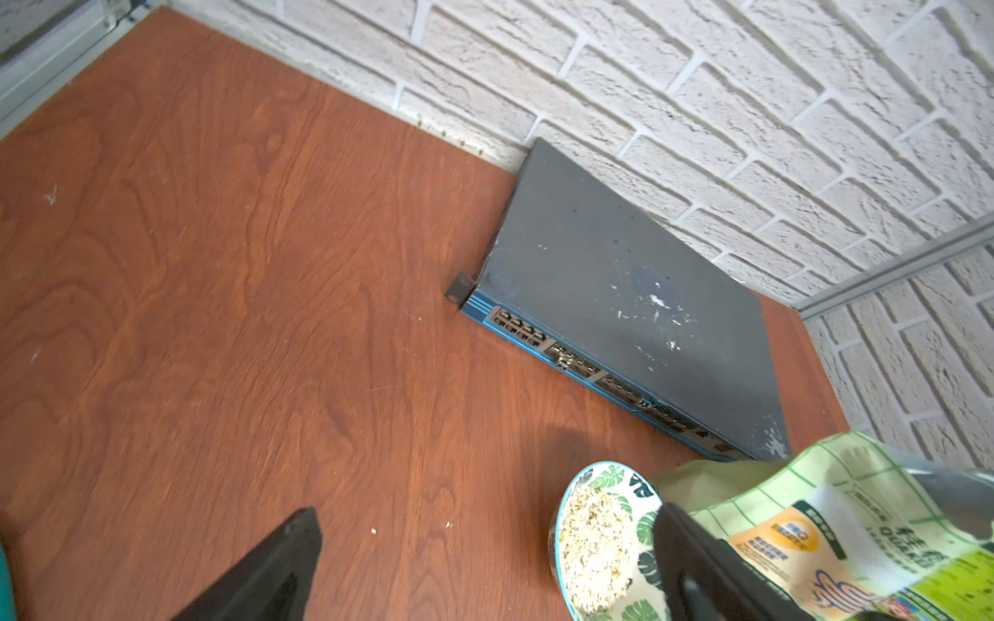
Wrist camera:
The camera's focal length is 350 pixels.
> If the end effector travels 86 mm straight along where it's pointed, does it stop short of the leaf-patterned bowl at pixel column 612, row 477? Return JSON.
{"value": true}
> Is the leaf-patterned bowl at pixel column 612, row 477 positioned to the left or right of the gripper in this frame? Return JSON.
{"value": "right"}
